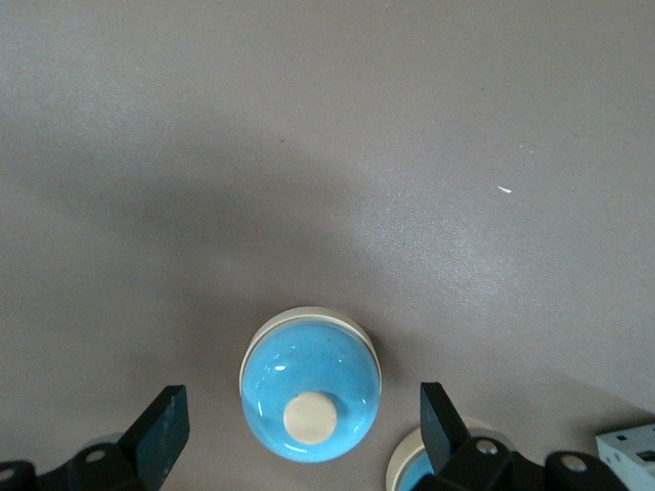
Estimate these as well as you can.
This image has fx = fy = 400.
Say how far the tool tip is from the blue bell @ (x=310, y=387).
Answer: The distance from the fingertips to the blue bell @ (x=310, y=387) is 18 mm.
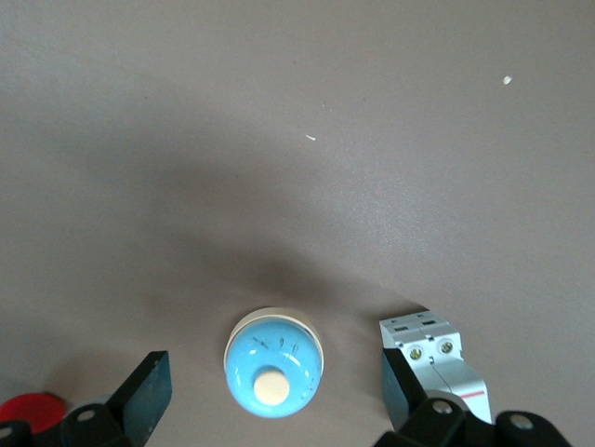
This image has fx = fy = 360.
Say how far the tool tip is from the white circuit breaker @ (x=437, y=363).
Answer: The distance from the fingertips to the white circuit breaker @ (x=437, y=363) is 94 mm.
